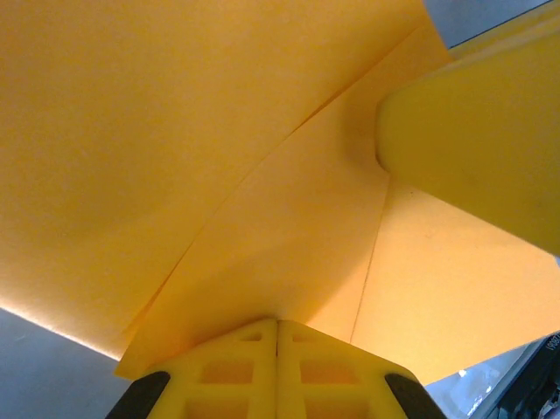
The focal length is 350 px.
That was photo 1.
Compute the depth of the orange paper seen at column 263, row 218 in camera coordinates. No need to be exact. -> About 78 mm.
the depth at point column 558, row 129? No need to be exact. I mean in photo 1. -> Depth: 45 mm.
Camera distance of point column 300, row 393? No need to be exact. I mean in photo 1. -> I'd say 59 mm.
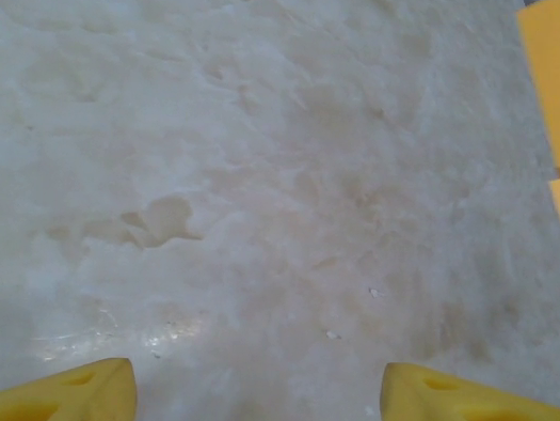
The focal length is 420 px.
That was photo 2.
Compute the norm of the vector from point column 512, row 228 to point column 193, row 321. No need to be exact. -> About 357 mm, straight-line.
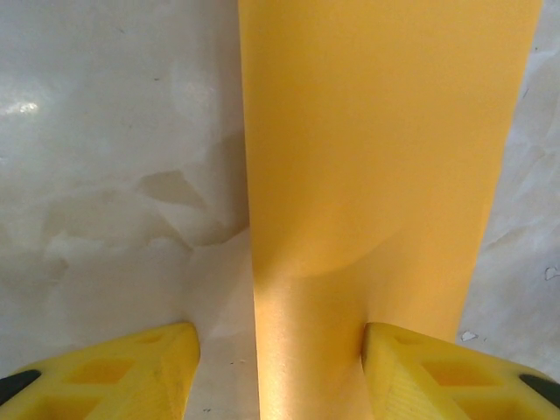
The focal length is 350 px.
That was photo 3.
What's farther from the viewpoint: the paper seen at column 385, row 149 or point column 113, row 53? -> The paper seen at column 385, row 149 is the more distant one.
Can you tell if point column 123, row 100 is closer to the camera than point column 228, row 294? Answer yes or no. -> yes
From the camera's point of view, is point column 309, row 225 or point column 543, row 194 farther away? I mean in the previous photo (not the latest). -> Point column 543, row 194 is further away.
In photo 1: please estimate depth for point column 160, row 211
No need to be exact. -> 64 mm, roughly.
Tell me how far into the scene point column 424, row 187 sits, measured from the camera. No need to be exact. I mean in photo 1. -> Approximately 63 mm.
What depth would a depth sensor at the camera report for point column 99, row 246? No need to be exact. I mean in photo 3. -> 75 mm or so.
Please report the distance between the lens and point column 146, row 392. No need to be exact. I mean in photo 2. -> Maybe 195 mm.
